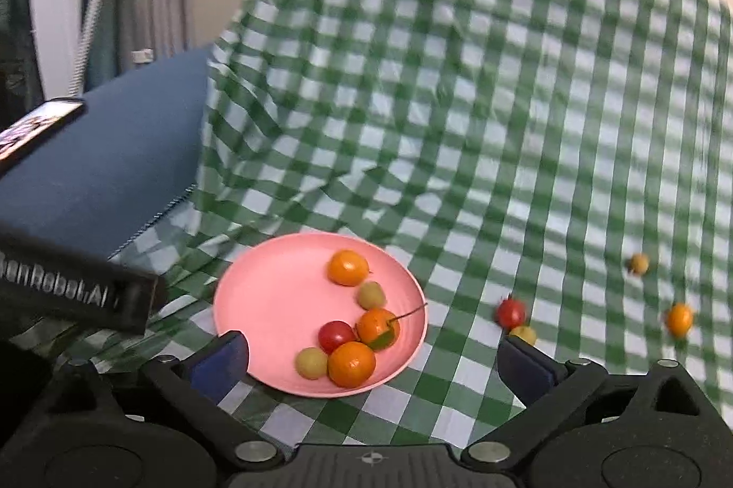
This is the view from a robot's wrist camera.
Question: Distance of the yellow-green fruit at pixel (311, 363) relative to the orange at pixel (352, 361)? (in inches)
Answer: Roughly 1.5 inches.

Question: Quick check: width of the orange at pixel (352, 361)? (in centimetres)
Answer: Probably around 3.9 centimetres.

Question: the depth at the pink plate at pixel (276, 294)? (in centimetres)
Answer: Around 38.7 centimetres.

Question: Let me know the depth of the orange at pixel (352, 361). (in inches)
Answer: 11.8 inches or so.

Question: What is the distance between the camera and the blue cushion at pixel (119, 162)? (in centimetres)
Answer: It's 34.1 centimetres away.

